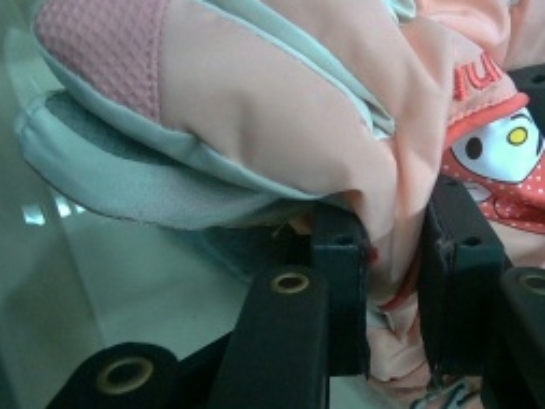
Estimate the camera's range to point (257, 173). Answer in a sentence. Seen from the camera, point (257, 173) lies at a depth of 7.1 centimeters.
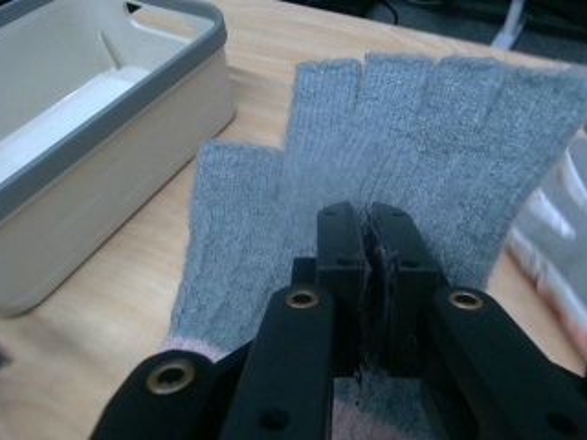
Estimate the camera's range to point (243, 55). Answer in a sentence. Seen from the camera, point (243, 55) lies at a depth of 43.4 centimeters.
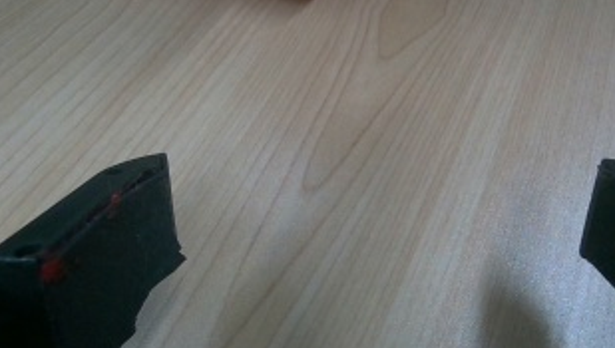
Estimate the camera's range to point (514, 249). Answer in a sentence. Seen from the camera, point (514, 249) lies at a depth of 11.4 centimeters.
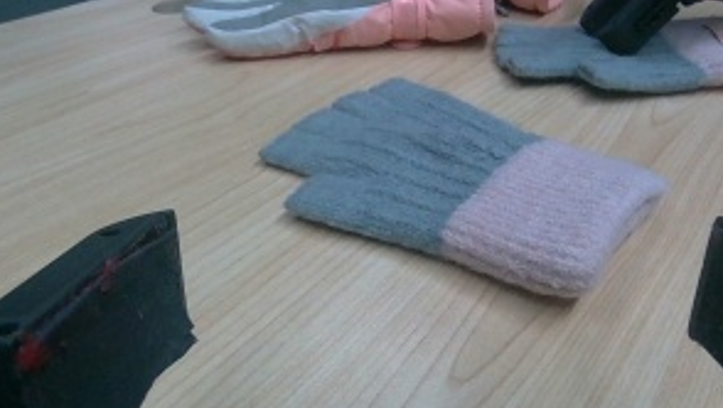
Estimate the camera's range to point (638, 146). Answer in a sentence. Seen from the camera, point (638, 146) lies at a depth of 24.5 centimeters.
